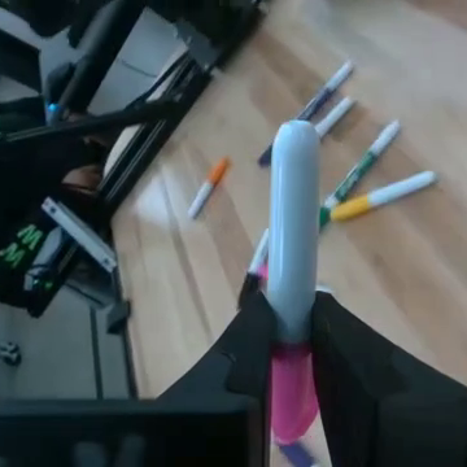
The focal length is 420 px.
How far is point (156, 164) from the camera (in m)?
0.66
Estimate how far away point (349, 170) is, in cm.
37.3
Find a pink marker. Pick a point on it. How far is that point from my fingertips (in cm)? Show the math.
Where the fingertips would meet: pixel (290, 306), depth: about 10.9 cm
Pink marker: pixel (295, 190), depth: about 8.7 cm
Forward = object depth - fingertip depth = 8.7 - 10.9 = -2.2 cm
Right of the fingertips: about -0.1 cm
Down from the fingertips: about -2.8 cm
Straight-line distance = sqrt(forward^2 + right^2 + down^2) = sqrt((-2.2)^2 + (-0.1)^2 + (-2.8)^2) = 3.6 cm
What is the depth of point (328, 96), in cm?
42.0
